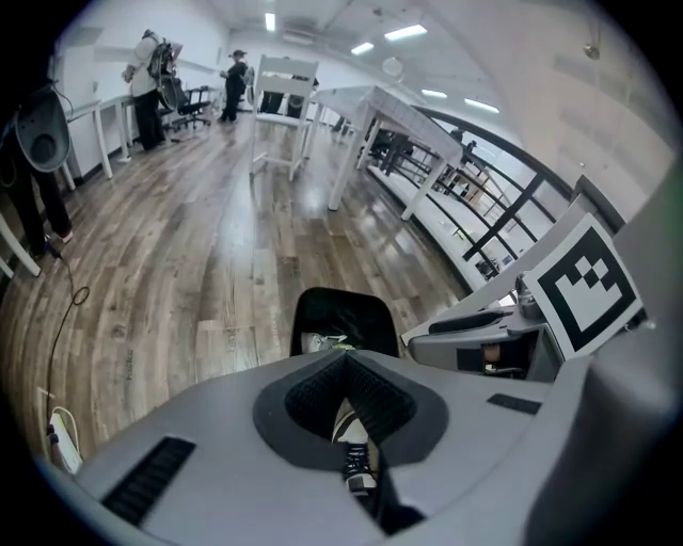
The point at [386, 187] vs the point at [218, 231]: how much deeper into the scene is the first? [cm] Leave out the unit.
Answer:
104.6
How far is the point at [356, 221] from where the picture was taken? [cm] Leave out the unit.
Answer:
105.7
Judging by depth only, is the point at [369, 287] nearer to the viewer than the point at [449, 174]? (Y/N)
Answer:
Y.
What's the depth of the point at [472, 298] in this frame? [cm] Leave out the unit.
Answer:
37.3
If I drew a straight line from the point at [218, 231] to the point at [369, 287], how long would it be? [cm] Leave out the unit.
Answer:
76.6
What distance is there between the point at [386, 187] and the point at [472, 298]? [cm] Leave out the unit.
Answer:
167.2
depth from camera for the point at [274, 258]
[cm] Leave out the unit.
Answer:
66.4
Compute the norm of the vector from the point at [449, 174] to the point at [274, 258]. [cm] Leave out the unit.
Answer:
338.6
